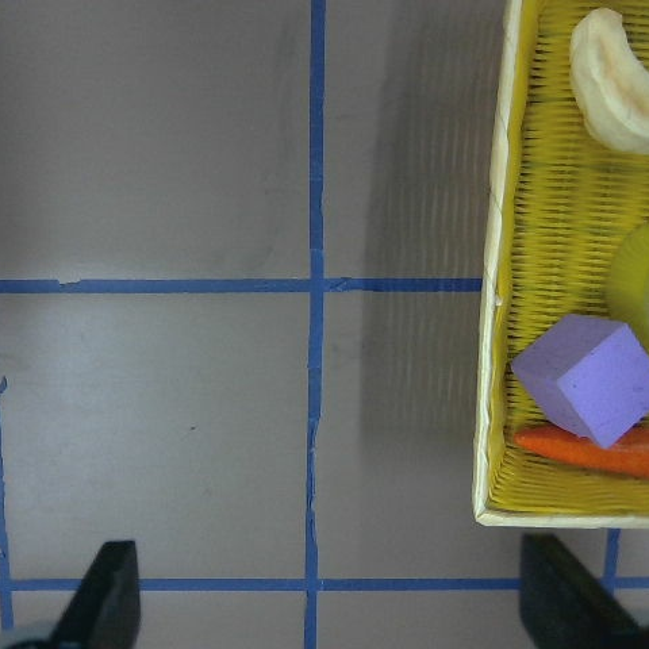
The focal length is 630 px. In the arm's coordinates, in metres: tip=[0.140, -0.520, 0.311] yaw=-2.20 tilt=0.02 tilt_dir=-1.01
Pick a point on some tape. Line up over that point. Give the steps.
Tape: at (646, 262)
Spot straight below the gripper: (295, 367)
Error right in the picture ≈ 0.232 m
Error up in the picture ≈ 0.074 m
Picture right, in the arm's axes = (cos(yaw), sin(yaw)) = (cos(-2.20), sin(-2.20)) = (-0.589, -0.808)
Picture up, in the arm's axes = (-sin(yaw), cos(yaw)) = (0.808, -0.589)
Move = error right × picture right + error up × picture up = 0.232 × (-0.589, -0.808) + 0.074 × (0.808, -0.589) = (-0.077, -0.231) m
Target = tip + move = (0.140, -0.520) + (-0.077, -0.231) = (0.063, -0.751) m
Distance to move = √((-0.077)² + (-0.231)²) = 0.243 m
Lined up to begin with (within 0.02 m)? 0.243 ≥ 0.02, so no
